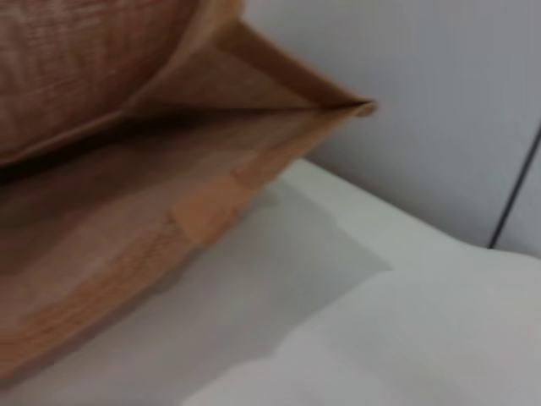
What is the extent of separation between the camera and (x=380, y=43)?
37.5 cm

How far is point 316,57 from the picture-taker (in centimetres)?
43.0

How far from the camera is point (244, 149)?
32.4 centimetres

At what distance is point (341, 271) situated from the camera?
0.34 metres

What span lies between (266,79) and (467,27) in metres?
0.13

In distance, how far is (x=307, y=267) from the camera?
34.0 centimetres

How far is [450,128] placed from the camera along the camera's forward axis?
1.189ft

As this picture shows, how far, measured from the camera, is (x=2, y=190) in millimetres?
370

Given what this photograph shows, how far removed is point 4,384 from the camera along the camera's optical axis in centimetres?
26.9

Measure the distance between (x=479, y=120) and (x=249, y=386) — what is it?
0.23m

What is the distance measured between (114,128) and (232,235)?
133mm

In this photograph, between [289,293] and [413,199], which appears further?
[413,199]

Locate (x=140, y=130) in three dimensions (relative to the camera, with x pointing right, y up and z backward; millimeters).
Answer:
(-106, 58, -402)

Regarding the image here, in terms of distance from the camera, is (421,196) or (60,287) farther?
(421,196)

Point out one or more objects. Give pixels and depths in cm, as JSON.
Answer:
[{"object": "table", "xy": [380, 339], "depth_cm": 29.7}]

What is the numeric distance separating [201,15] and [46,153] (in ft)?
0.60

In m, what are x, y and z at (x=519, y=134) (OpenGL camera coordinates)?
(0.154, 0.044, -0.328)
